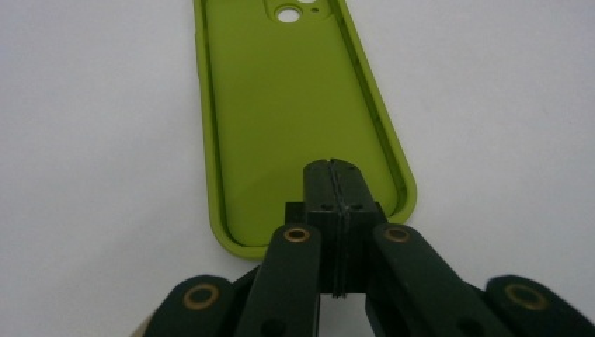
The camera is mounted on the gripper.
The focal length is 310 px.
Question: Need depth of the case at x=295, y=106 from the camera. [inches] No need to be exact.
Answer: It's roughly 5 in from the lens.

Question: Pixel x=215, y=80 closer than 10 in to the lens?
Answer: Yes

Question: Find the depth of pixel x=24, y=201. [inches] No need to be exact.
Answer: Roughly 5 in.

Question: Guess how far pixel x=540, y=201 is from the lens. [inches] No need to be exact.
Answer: 5 in from the camera.

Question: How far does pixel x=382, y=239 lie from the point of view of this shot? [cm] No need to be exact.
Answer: About 6 cm from the camera.

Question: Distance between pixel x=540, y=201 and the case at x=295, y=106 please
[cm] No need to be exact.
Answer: That's roughly 11 cm.

